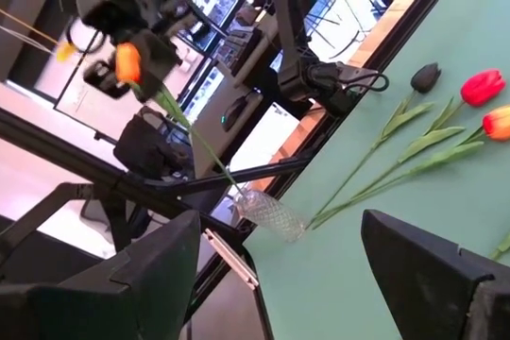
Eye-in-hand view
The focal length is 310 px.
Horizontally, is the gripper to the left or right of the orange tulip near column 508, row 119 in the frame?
Left.
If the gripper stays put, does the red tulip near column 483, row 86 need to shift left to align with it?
Yes.
